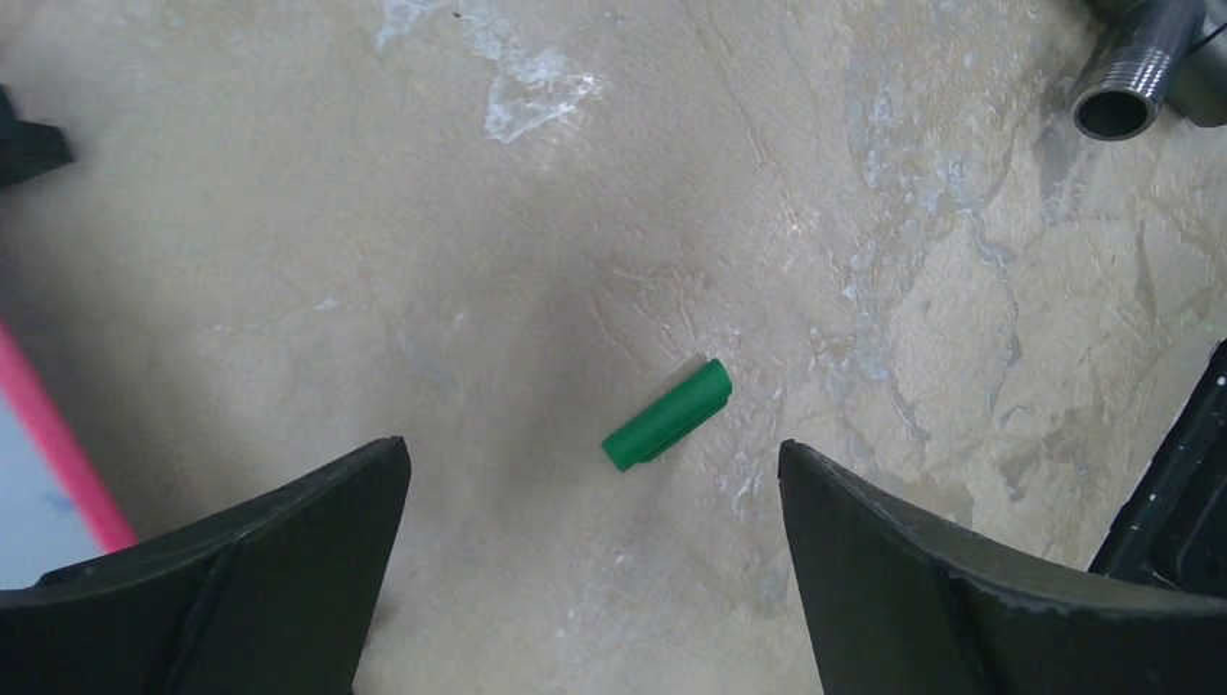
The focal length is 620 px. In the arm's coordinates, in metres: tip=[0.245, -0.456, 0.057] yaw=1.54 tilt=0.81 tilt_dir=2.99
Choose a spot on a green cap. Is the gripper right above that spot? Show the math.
Green cap: at (670, 419)
Where the gripper would land: (579, 430)
Error right in the image: about 0.026 m
Error up in the image: about 0.004 m
Image right, in the arm's axes = (cos(yaw), sin(yaw)) = (cos(1.54), sin(1.54)) = (0.031, 1.000)
Image up, in the arm's axes = (-sin(yaw), cos(yaw)) = (-1.000, 0.031)
Move = error right * image right + error up * image up = 0.026 * (0.031, 1.000) + 0.004 * (-1.000, 0.031) = (-0.003, 0.026) m
Goal = tip + move = (0.245, -0.456) + (-0.003, 0.026) = (0.242, -0.430) m
Length of the move = sqrt((-0.003)^2 + 0.026^2) = 0.026 m
Lined up (within 0.02 m)? 0.026 >= 0.02, so no
